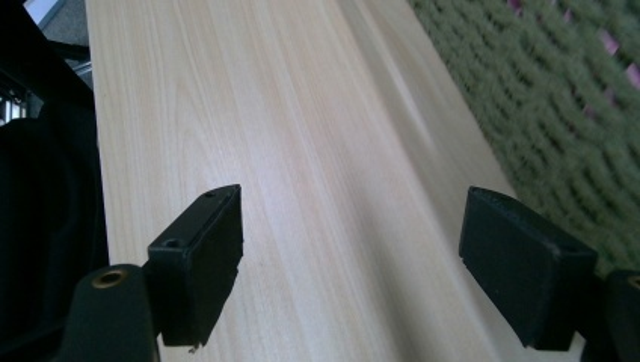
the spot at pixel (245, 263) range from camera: 7.4 in
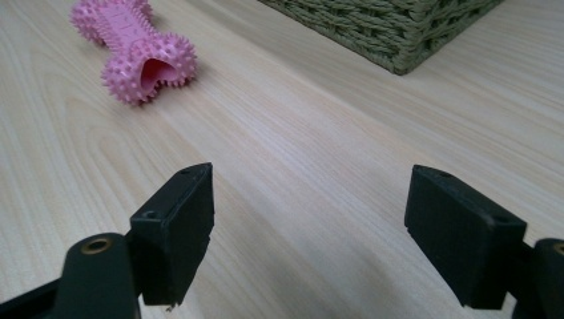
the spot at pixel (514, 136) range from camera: 5.9 in
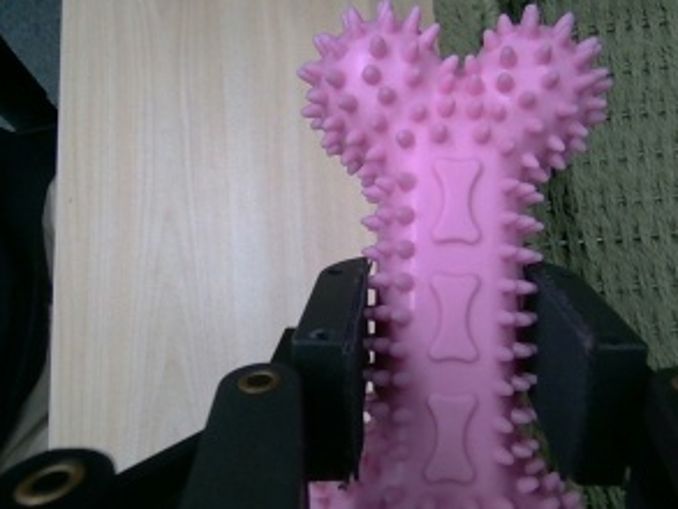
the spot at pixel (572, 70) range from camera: 3.0 in
